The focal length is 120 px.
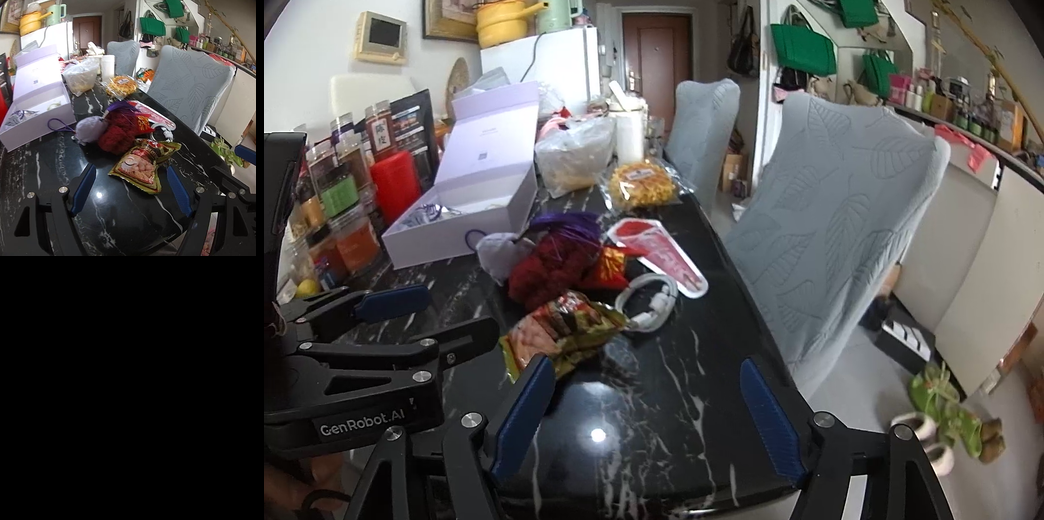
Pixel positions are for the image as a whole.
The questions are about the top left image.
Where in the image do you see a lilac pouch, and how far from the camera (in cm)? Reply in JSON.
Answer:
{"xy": [89, 130], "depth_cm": 18.8}

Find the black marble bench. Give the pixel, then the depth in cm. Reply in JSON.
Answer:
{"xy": [42, 173], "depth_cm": 17.5}

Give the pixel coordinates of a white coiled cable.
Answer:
(164,128)

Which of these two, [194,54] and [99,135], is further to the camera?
[194,54]

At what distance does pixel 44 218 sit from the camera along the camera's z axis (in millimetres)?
53

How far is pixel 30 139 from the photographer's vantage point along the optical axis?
0.23m

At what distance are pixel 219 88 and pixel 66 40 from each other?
3.942 feet

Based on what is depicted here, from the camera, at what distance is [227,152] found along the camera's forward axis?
3.573ft

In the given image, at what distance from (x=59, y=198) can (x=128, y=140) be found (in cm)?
15.4

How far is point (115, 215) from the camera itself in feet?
0.45

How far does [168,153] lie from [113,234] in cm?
14.9

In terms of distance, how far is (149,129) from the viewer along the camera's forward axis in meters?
0.24

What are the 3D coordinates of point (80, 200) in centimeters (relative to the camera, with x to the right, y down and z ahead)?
(-3.4, 5.1, 7.1)

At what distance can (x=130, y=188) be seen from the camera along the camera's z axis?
0.17 meters

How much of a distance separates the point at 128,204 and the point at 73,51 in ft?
3.34

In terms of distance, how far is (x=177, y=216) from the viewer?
0.13 meters

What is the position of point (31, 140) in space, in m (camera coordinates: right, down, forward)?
(-0.244, 0.029, 0.233)

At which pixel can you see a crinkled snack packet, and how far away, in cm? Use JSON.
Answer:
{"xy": [142, 167], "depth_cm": 16.4}

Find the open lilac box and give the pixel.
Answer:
(38, 110)

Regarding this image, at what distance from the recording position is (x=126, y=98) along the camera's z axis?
15.58 inches

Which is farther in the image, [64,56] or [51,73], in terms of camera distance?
[64,56]

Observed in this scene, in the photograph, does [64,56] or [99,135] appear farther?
[64,56]
